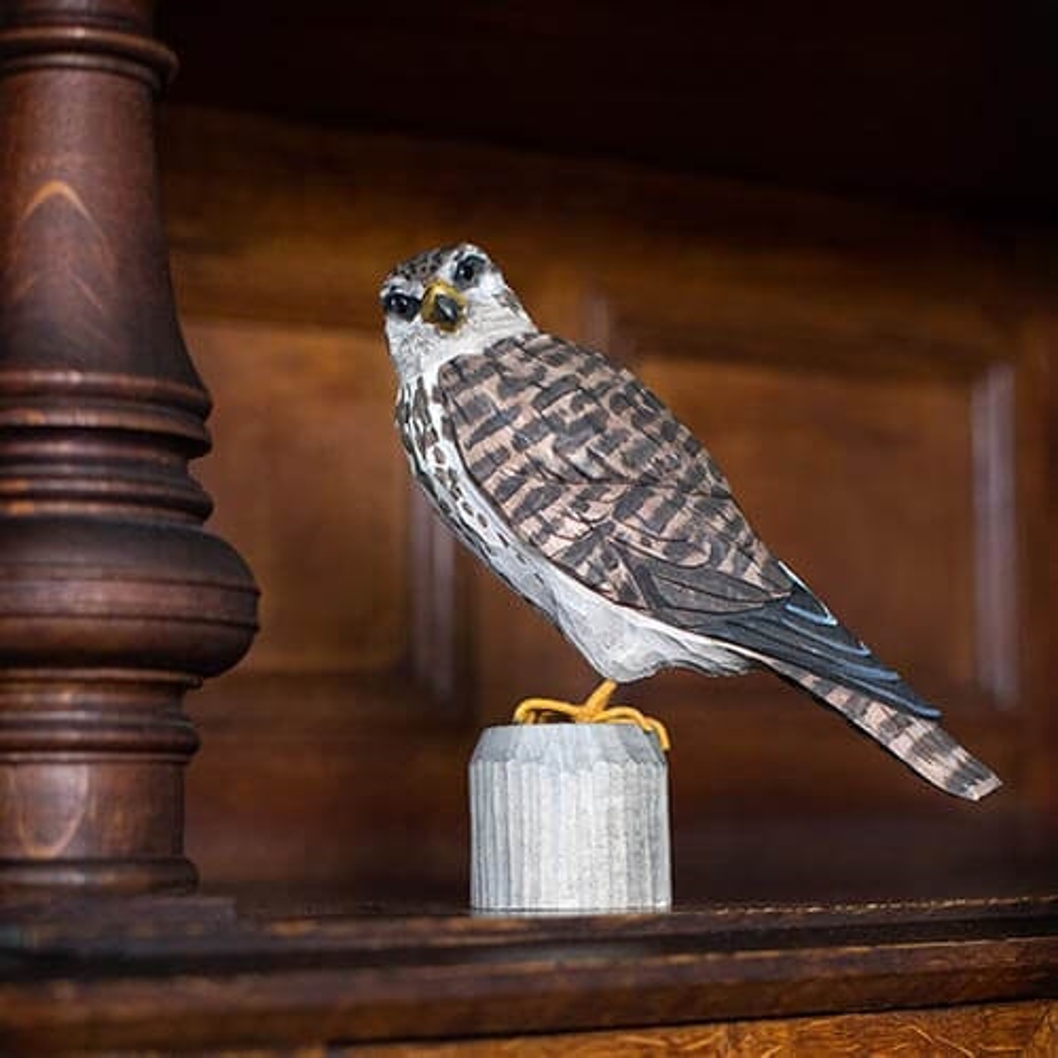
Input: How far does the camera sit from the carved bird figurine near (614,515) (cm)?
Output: 84.2 cm.
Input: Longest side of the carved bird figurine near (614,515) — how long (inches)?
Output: 7.7 in.
